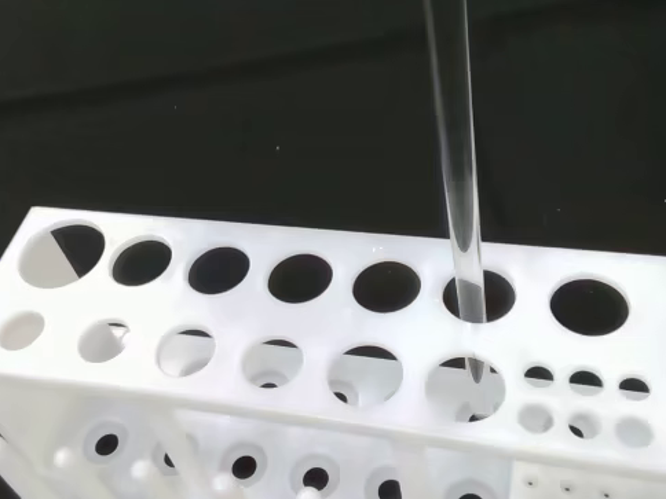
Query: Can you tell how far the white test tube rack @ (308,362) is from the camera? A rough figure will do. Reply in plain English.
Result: The white test tube rack @ (308,362) sits 25 cm from the camera.
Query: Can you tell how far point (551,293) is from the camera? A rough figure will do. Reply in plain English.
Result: Point (551,293) sits 26 cm from the camera.
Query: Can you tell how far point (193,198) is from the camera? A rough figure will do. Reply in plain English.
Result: Point (193,198) sits 43 cm from the camera.
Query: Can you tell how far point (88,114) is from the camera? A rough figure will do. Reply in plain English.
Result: Point (88,114) sits 48 cm from the camera.
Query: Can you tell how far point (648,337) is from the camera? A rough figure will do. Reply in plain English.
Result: Point (648,337) sits 24 cm from the camera.
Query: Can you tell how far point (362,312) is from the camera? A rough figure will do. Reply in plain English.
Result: Point (362,312) sits 26 cm from the camera.
